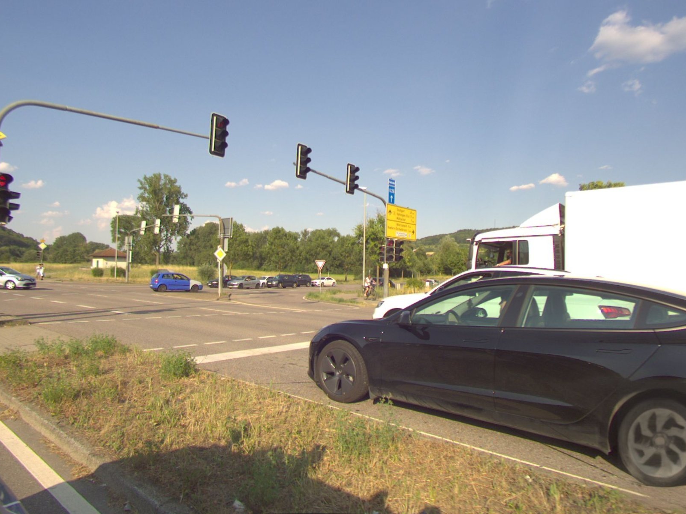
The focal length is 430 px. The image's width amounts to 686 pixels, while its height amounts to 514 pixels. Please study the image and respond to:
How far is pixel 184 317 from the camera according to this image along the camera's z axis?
13925 millimetres

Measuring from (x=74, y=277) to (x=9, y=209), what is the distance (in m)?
47.5

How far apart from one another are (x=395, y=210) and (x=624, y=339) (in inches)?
713

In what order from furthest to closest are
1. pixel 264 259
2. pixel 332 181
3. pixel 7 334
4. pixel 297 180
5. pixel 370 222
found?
pixel 264 259
pixel 370 222
pixel 332 181
pixel 297 180
pixel 7 334

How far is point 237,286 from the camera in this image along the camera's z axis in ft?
140

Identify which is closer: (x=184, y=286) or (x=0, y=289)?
(x=0, y=289)

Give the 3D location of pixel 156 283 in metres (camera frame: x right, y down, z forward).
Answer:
(-13.50, 1.89, 30.12)

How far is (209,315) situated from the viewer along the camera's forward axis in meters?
15.1

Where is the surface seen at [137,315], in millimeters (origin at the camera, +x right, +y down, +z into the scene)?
(-6829, 1894, 13830)

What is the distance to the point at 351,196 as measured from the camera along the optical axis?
63.6 ft

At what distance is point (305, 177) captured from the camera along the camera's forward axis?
17070 millimetres

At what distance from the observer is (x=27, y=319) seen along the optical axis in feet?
37.6

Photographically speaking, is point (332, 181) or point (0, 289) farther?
point (0, 289)

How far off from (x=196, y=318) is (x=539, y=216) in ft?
34.3

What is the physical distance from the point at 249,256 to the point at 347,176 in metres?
43.8

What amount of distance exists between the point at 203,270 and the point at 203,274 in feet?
1.85

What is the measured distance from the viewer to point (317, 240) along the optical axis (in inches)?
3120

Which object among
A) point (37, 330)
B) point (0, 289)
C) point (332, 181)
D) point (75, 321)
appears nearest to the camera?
point (37, 330)

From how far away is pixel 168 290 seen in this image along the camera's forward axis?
101 ft

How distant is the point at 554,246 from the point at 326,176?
10.6m

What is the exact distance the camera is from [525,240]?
411 inches

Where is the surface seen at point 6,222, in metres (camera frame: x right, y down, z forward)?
(-7.79, -0.77, 9.42)

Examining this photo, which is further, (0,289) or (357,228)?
(357,228)
